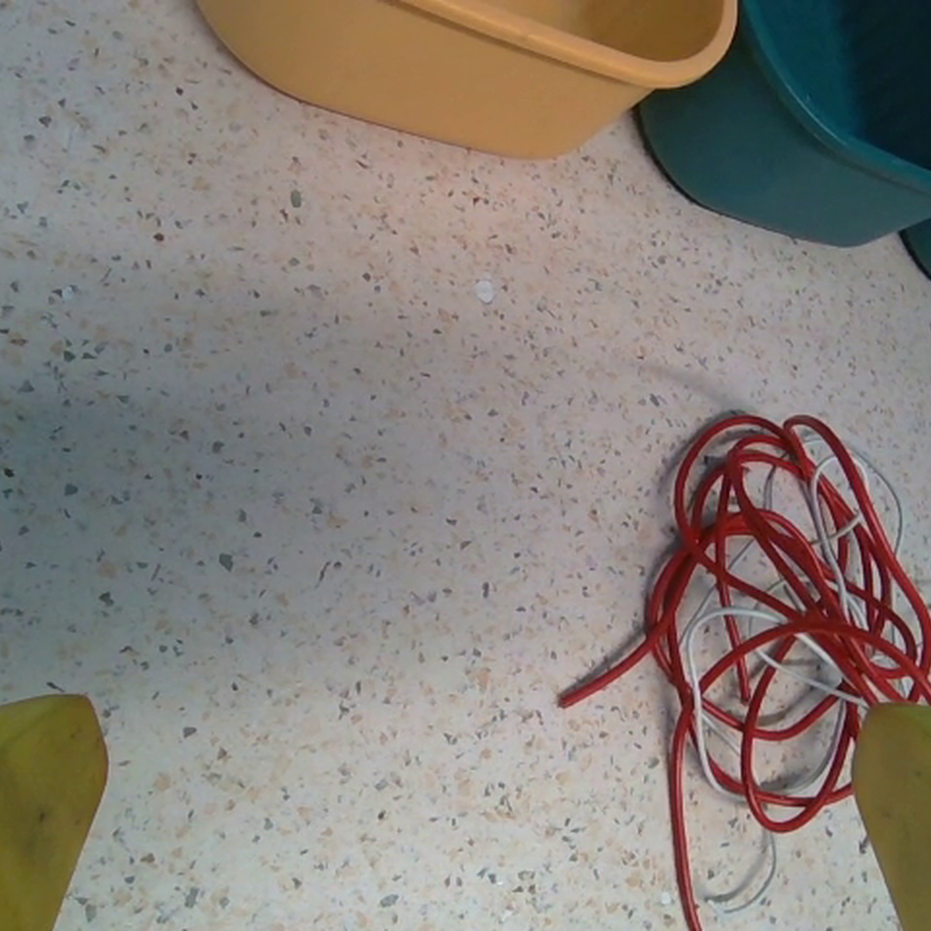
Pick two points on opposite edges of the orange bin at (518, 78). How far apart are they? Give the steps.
True span ≈ 12.2 cm
Edges: (264, 78), (697, 78)
Apparent span = 697 − 264 = 433 px
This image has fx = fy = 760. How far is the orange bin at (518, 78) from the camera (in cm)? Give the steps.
Depth = focal length × true span ÷ apparent span = 760 × 12.2 ÷ 433 = 21.4 cm
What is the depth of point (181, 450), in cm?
18.6
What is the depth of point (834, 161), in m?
0.251
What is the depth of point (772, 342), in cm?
30.4
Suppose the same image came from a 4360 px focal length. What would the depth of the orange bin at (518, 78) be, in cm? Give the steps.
Depth = focal length × true span ÷ apparent span = 4360 × 12.2 ÷ 433 = 122.8 cm
